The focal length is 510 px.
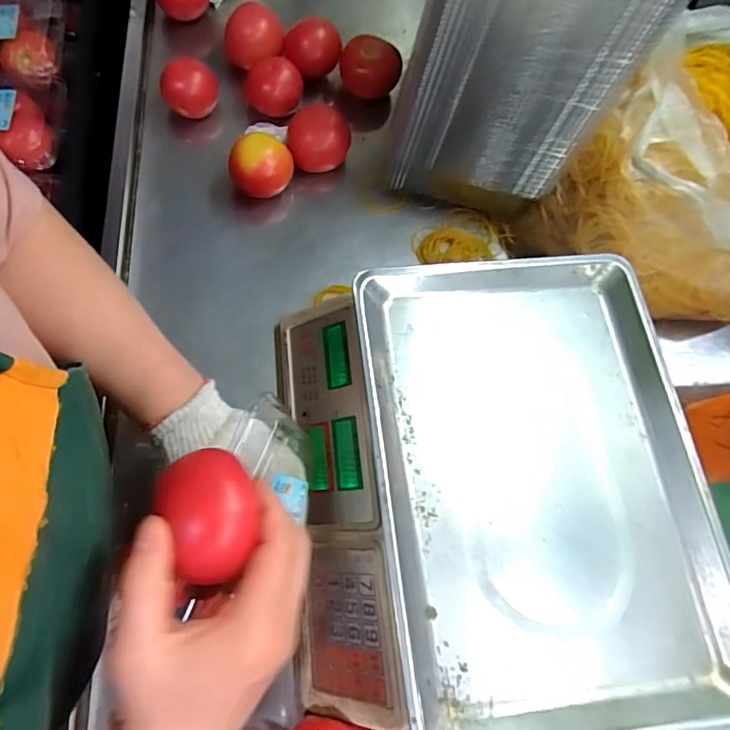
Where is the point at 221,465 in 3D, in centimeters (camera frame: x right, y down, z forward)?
(-7.8, 5.1, 26.7)

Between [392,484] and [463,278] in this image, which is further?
[463,278]

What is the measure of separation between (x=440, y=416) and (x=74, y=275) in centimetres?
29.4

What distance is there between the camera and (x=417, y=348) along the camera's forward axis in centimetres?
42.9

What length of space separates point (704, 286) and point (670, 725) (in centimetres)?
35.8

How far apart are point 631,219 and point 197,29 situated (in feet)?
1.819

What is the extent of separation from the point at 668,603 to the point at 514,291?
0.251 m

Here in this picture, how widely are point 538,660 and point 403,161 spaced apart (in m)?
0.468

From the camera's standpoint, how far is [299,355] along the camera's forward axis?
1.565ft

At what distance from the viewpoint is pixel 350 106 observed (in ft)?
2.041

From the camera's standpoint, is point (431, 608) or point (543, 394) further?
point (543, 394)

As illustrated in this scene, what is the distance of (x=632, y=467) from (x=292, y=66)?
21.19 inches

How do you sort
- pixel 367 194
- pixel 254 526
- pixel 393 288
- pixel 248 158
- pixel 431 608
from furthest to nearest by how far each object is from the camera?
1. pixel 367 194
2. pixel 248 158
3. pixel 393 288
4. pixel 431 608
5. pixel 254 526

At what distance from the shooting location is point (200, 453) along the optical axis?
269mm

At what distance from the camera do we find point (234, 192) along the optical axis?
22.01 inches

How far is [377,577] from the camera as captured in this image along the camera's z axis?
0.405 meters

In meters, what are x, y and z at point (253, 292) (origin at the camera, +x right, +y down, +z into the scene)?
(-0.126, -0.083, 0.539)

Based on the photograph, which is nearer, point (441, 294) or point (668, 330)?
point (441, 294)

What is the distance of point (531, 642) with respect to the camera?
391 mm

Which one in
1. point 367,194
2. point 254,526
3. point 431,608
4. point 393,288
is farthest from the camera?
point 367,194

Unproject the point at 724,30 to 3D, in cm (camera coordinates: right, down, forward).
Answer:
(35.8, -34.3, 52.7)

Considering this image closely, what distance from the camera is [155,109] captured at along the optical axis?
55.1cm

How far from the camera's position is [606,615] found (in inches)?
15.95
